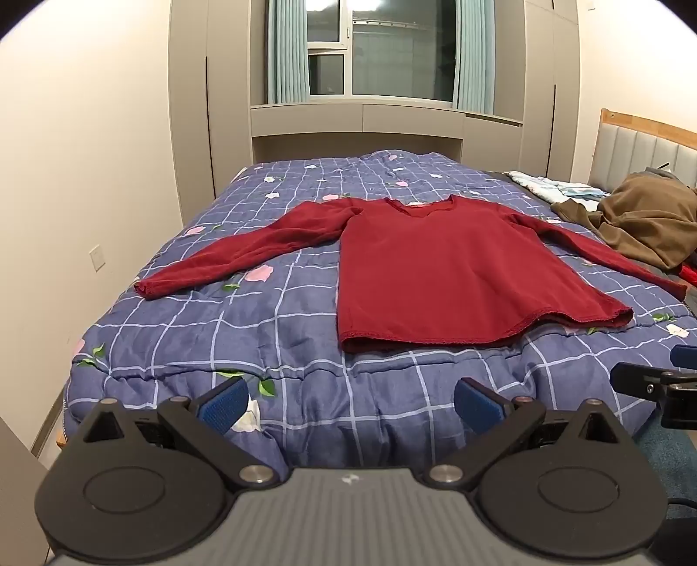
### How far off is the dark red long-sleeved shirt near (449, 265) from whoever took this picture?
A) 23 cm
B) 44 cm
B

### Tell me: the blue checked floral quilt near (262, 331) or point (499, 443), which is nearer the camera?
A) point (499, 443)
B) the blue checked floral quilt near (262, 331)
A

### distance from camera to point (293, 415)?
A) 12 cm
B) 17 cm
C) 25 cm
C

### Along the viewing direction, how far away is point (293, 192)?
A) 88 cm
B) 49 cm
A

